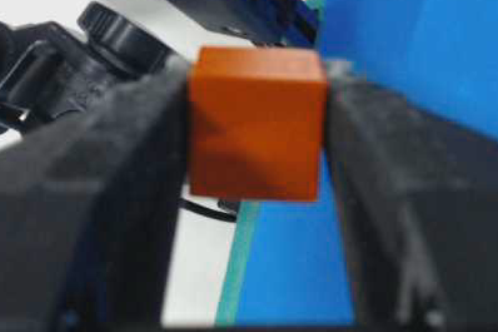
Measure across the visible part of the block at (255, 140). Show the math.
True span ≈ 2.8 cm
Opposite edges: (254, 198), (259, 49)
Span in pixels = √((259 - 254)² + (198 - 49)²) = 149 px
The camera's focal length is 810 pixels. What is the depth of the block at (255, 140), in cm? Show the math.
Distance = focal length × true span / span in pixels = 810 × 2.8 / 149 = 15.2 cm
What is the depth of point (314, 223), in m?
0.390
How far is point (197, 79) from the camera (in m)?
0.145
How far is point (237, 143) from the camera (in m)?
0.150
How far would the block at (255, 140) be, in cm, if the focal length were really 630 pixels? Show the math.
Distance = focal length × true span / span in pixels = 630 × 2.8 / 149 = 11.8 cm
